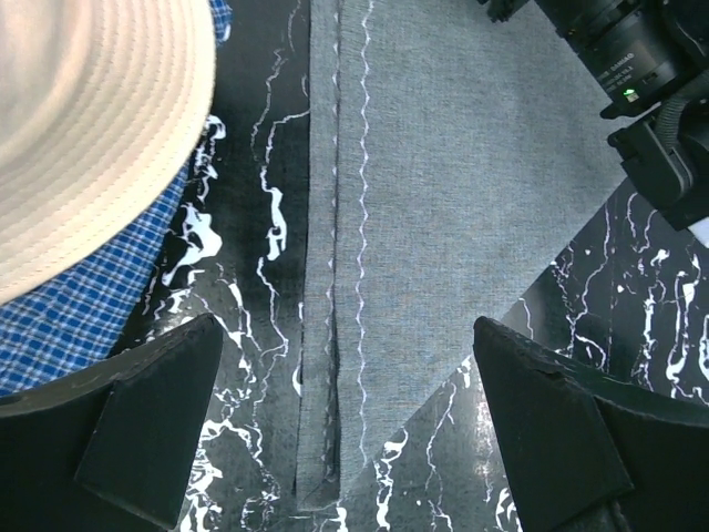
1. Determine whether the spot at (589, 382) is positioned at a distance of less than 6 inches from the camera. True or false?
True
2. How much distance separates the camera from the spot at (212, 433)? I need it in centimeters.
Roughly 30.8 centimeters from the viewpoint.
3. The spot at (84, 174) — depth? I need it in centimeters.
The camera is 17.4 centimeters from the spot at (84, 174).
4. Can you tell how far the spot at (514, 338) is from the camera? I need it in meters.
I'd say 0.120 meters.
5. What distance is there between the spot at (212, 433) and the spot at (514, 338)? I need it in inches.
Estimated: 10.2 inches.
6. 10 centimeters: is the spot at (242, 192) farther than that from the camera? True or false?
True
